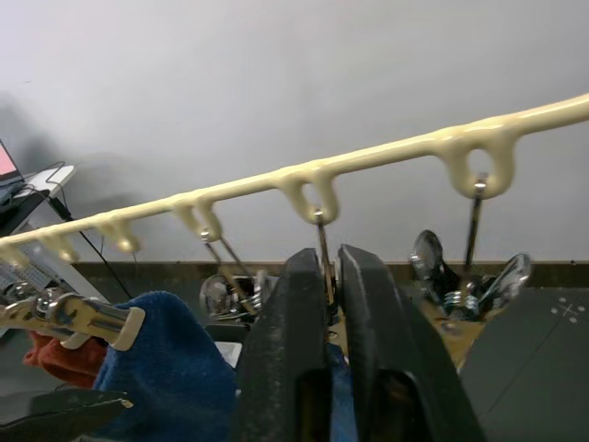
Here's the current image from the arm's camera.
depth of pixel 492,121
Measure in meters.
0.106
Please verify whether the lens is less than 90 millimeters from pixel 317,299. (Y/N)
Y
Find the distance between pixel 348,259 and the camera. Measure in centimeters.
9.2
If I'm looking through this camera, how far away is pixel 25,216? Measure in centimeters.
89.6
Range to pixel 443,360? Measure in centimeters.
6.6
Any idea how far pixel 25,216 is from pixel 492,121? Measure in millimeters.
1080
